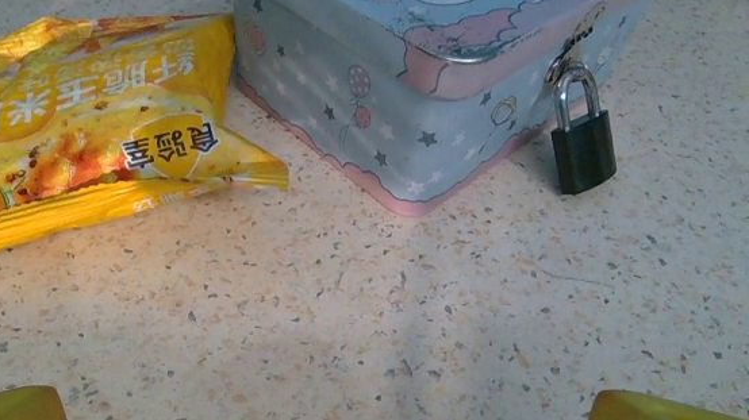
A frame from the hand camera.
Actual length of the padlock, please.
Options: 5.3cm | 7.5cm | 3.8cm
5.3cm
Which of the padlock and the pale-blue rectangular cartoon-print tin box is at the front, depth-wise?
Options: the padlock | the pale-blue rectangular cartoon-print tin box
the pale-blue rectangular cartoon-print tin box
